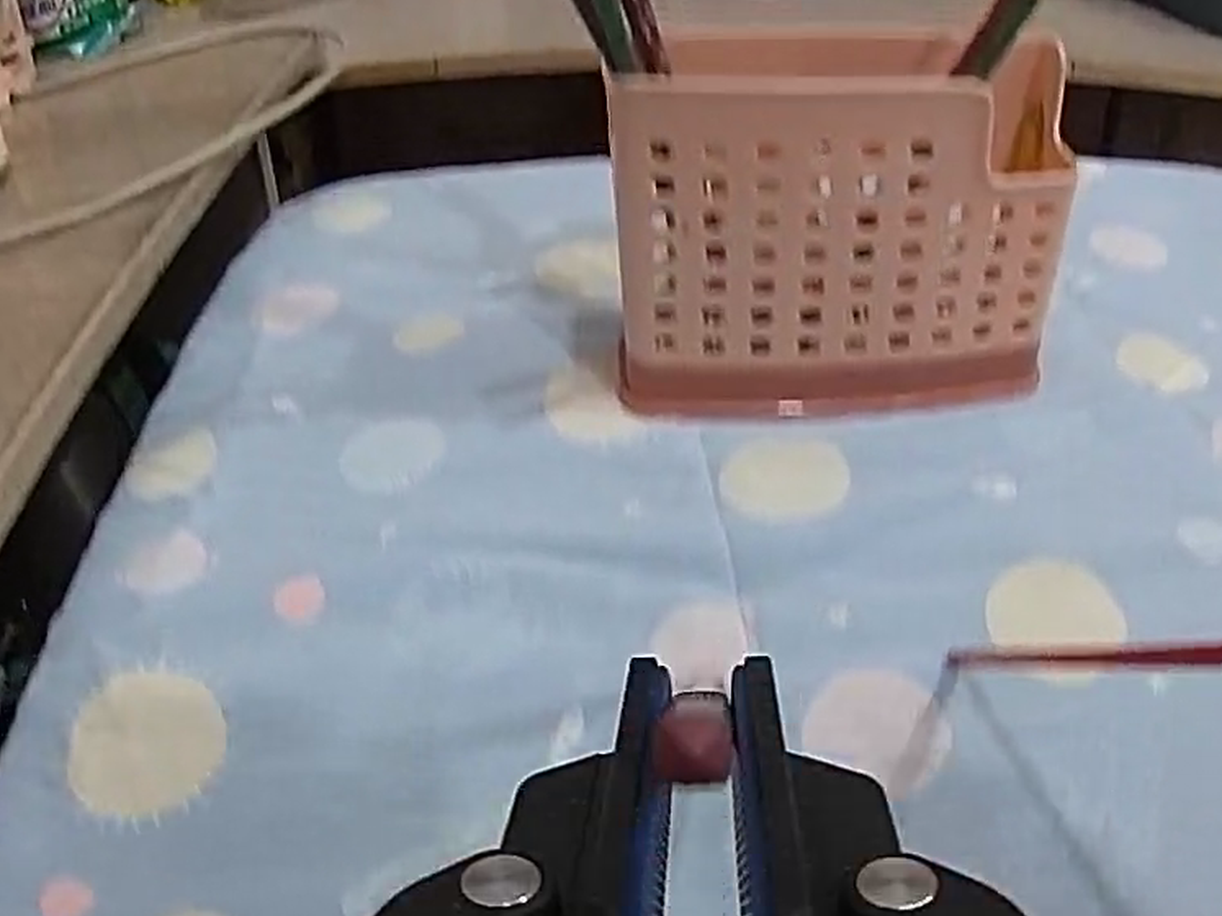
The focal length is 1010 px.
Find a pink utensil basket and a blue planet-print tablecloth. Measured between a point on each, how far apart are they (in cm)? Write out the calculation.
Pink utensil basket: at (838, 231), depth ≈ 37.2 cm
Blue planet-print tablecloth: at (404, 607), depth ≈ 34.0 cm
Difference in the image plane ≈ 20.8 cm
Depth difference = 37.2 - 34.0 = 3.2 cm
Straight-line distance = √(difference in the image plane² + depth difference²) = √(20.8² + 3.2²) = 21.0 cm
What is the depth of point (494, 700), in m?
0.313
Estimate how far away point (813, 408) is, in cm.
42.2
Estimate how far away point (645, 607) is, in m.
0.343
